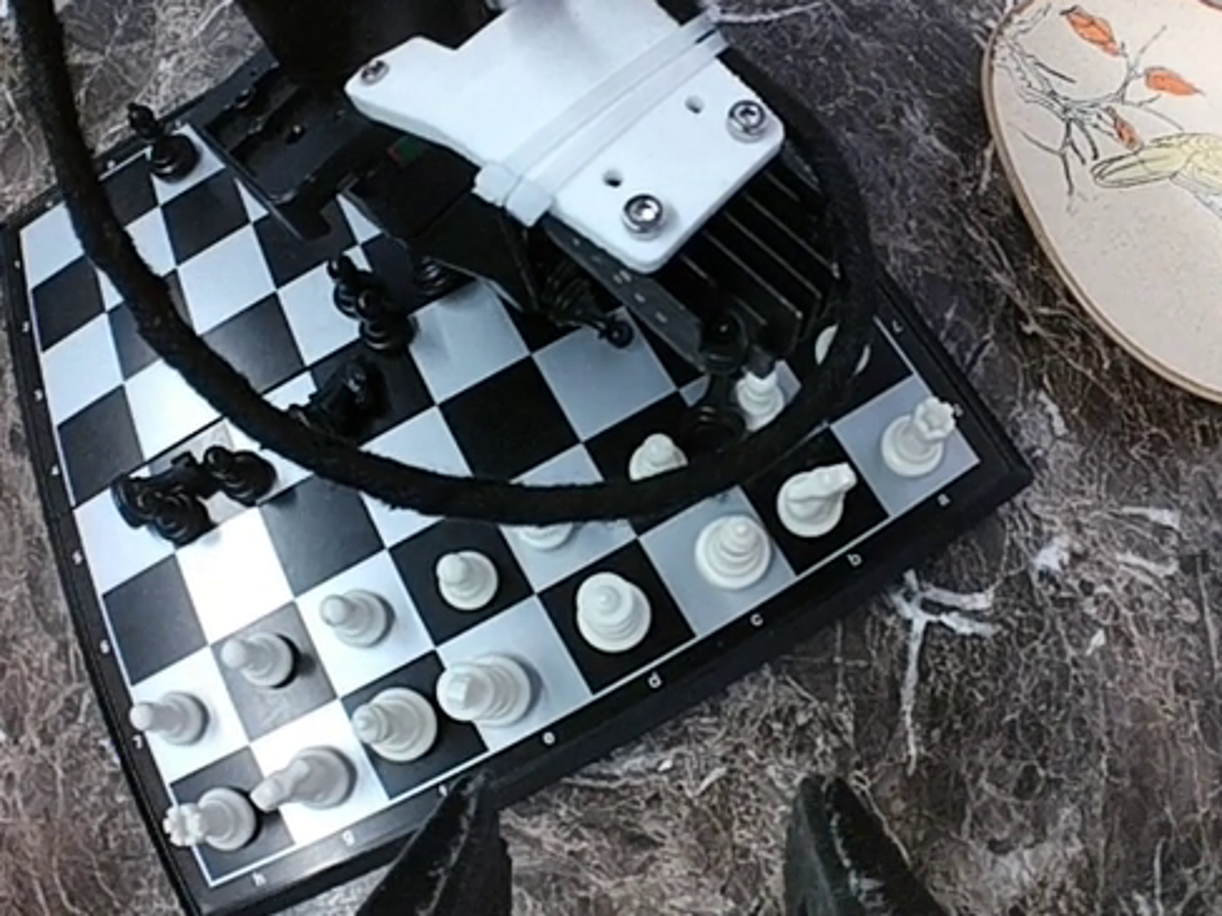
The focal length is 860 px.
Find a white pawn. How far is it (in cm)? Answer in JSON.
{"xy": [814, 493], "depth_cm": 22.3}
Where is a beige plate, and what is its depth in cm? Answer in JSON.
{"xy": [1165, 134], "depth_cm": 28.9}
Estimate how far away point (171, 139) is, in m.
0.28
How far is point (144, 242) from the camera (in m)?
0.28
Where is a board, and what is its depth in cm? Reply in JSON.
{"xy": [498, 392], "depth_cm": 24.8}
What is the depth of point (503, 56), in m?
0.14
